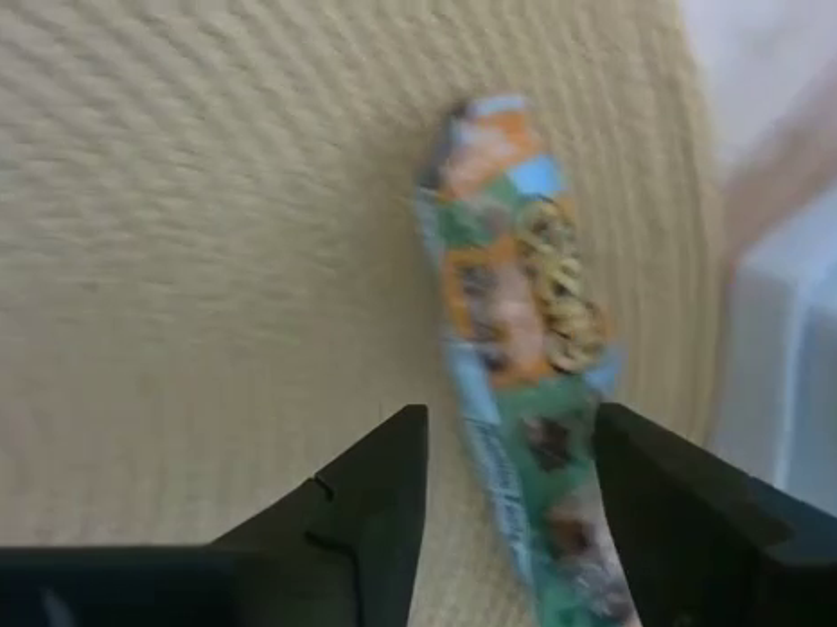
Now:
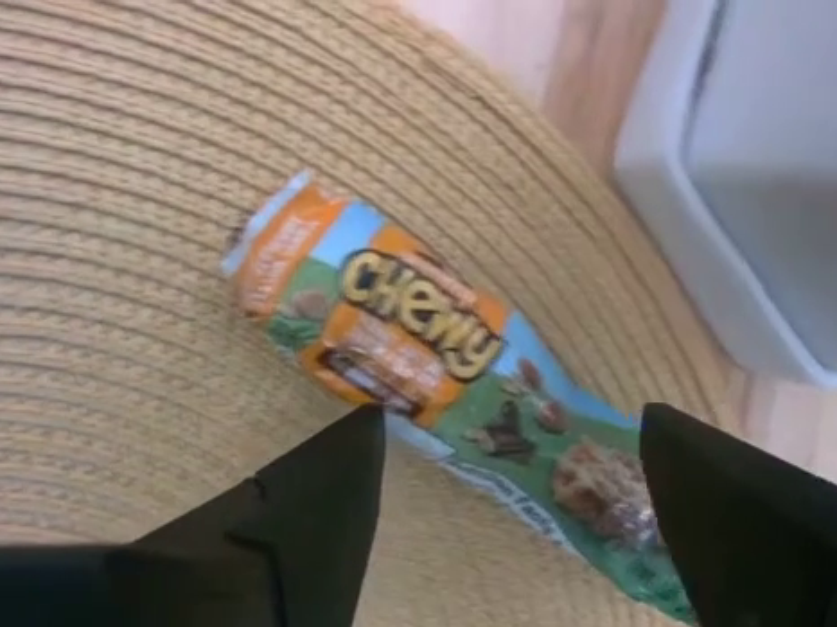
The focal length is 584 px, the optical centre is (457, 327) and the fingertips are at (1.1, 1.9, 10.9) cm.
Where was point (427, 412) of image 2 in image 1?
[507, 374]
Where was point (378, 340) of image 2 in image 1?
[512, 285]
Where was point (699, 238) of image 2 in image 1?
[775, 362]
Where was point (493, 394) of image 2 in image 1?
[571, 396]
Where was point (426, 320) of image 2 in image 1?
[558, 296]
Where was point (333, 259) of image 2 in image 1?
[521, 188]
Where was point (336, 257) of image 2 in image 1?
[524, 189]
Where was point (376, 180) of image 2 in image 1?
[569, 149]
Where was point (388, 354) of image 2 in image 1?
[512, 303]
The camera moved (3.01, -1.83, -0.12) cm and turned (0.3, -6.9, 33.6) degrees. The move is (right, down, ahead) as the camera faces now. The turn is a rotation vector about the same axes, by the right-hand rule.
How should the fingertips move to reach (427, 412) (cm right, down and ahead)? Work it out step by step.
Same point in image 1: (507, 374)
Lens distortion: small
Without the rotation = (507, 374) rotated by (-0.3, 6.9, -33.6) degrees = (594, 321)
Disparity in x = 594 - 427 = 167 px
Pixels from centre = 594 - 457 = 137 px
Depth = (focal length · move right - pixels from centre · move ahead) / disparity = (584 · 3.01 - 137 · (-0.12)) / 167 = (1757.84 - (-16.44)) / 167 = 1774.28 / 167 = 10.6 cm
Right of the camera = (x - centre x) · depth / focal length = (427 - 457) · 10.6 / 584 = -0.5 cm
Down from the camera = (y - centre y) · depth / focal length = (412 - 327) · 10.6 / 584 = 1.5 cm
Offset = (right, down, depth) - fingertips = (-0.5, 1.5, 10.6) - (1.1, 1.9, 10.9) = (-1.6, -0.4, -0.3) cm
Would closing now pinch that exact spot? yes
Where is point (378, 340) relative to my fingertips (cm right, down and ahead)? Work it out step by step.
Same point in image 1: (512, 285)
Lens distortion: small
Without the rotation = (512, 285) rotated by (-0.3, 6.9, -33.6) degrees = (548, 243)
Disparity in x = 548 - 378 = 170 px
Pixels from centre = 548 - 457 = 91 px
Depth = (focal length · move right - pixels from centre · move ahead) / disparity = (584 · 3.01 - 91 · (-0.12)) / 170 = (1757.84 - (-10.92)) / 170 = 1768.76 / 170 = 10.4 cm
Right of the camera = (x - centre x) · depth / focal length = (378 - 457) · 10.4 / 584 = -1.4 cm
Down from the camera = (y - centre y) · depth / focal length = (340 - 327) · 10.4 / 584 = 0.2 cm
Offset = (right, down, depth) - fingertips = (-1.4, 0.2, 10.4) - (1.1, 1.9, 10.9) = (-2.5, -1.7, -0.5) cm
Would closing now pinch that exact spot? maybe
